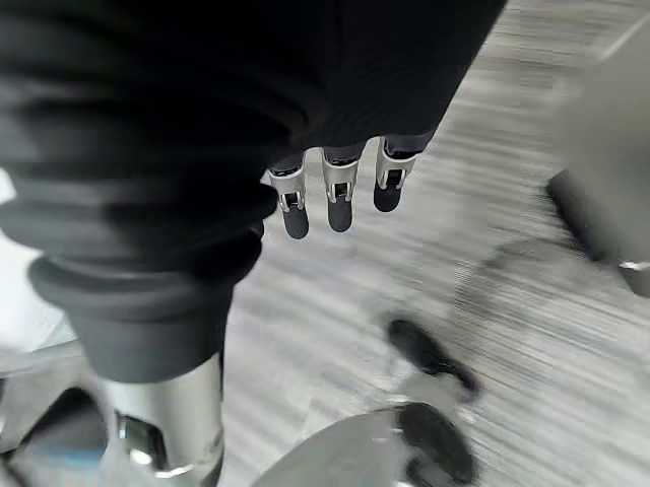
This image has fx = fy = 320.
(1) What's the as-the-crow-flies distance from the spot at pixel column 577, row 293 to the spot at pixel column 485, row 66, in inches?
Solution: 16.3
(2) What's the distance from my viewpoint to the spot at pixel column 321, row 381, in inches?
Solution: 26.4
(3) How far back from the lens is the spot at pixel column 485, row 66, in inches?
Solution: 22.1
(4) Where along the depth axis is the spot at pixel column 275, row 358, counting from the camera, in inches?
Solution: 27.9
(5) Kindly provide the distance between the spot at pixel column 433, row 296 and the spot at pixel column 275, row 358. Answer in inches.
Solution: 14.1
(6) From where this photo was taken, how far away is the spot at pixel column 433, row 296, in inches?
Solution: 23.3
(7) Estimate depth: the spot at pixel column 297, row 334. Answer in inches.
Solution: 27.1
